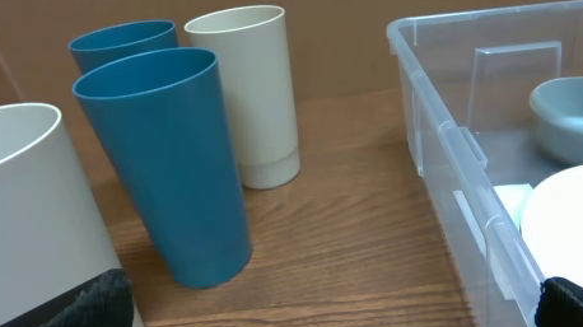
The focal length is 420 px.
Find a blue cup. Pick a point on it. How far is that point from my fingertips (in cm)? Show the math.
Where the fingertips would meet: pixel (334, 291), depth ≈ 9.5 cm
Blue cup: pixel (149, 97), depth ≈ 23.1 cm
Ahead = object depth - fingertip depth = 23.1 - 9.5 = 13.6 cm
Right of the fingertips ≈ -10.5 cm
Down from the fingertips ≈ -6.1 cm
Total distance = √(ahead² + right² + down²) = √(13.6² + (-10.5)² + (-6.1)²) = 18.2 cm
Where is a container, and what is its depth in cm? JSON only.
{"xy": [480, 55], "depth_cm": 43.5}
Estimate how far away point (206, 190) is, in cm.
27.9
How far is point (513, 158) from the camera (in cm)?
42.1
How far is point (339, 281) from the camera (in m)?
0.312
